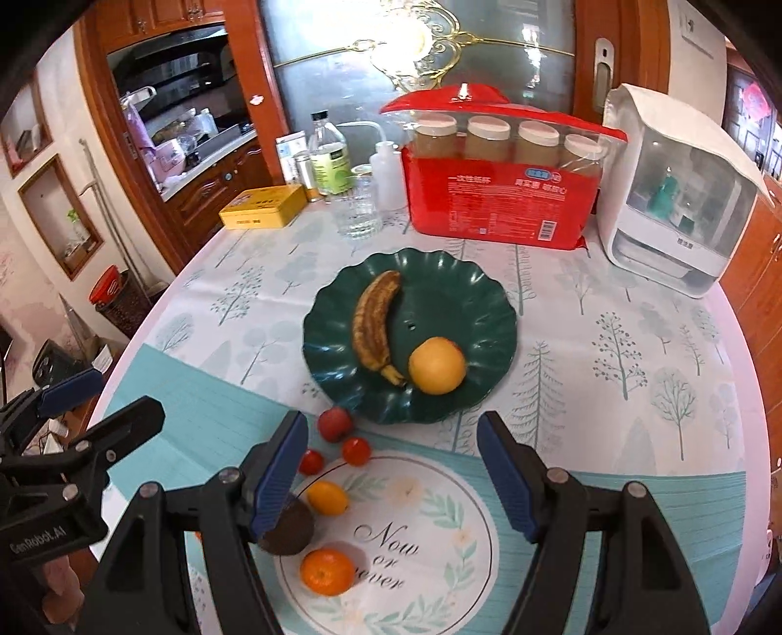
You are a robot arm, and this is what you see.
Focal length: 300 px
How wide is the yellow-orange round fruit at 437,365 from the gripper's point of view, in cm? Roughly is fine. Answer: 5 cm
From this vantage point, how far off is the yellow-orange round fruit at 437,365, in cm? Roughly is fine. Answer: 26 cm
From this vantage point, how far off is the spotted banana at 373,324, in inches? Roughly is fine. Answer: 12 in
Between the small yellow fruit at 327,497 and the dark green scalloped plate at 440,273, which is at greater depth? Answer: the dark green scalloped plate
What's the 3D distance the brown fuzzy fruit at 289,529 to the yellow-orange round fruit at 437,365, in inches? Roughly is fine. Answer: 7 in
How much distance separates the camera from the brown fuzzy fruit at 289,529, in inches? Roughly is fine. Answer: 7 in
